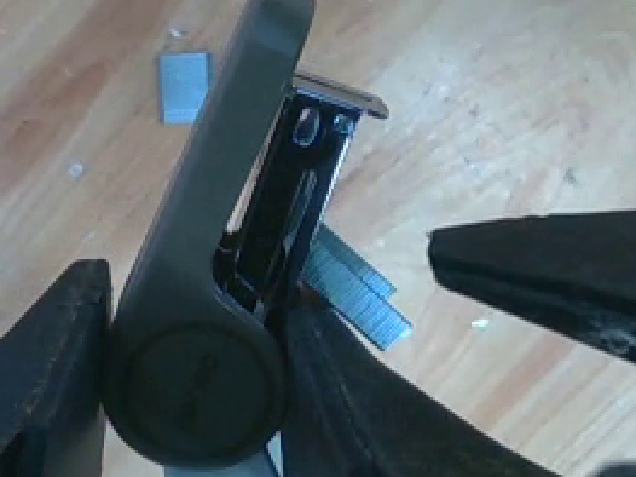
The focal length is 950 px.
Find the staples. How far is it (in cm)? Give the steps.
Position in the image: (359, 294)
Edge pixels: (310, 250), (404, 334)
Size in pixels = √((404 − 310)² + (334 − 250)²) = 126 px
True size ≈ 1.9 cm
Distance from the camera = focal length × true size / size in pixels = 950 × 1.9 / 126 = 14.3 cm
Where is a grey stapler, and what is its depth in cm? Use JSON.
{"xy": [221, 190], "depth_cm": 12.0}
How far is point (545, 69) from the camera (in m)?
0.24
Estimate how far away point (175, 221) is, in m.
0.12
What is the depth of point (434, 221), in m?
0.24
